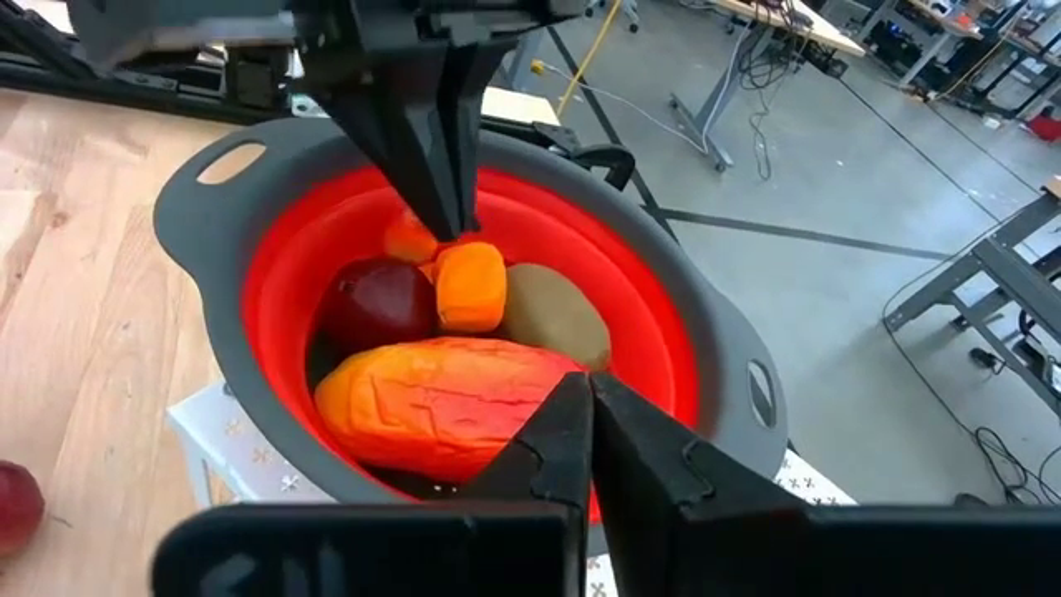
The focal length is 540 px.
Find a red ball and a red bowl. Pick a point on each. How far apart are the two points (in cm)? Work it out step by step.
Red ball: pixel (377, 314), depth ≈ 21.4 cm
Red bowl: pixel (325, 232), depth ≈ 22.6 cm
Gap across the image ≈ 4.2 cm
Depth gap = 22.6 - 21.4 = 1.2 cm
Distance = sqrt(gap across the image^2 + depth gap^2) = sqrt(4.2^2 + 1.2^2) = 4.4 cm
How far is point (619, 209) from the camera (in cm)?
27.0
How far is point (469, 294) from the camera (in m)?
0.225
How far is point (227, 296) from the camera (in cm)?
15.6
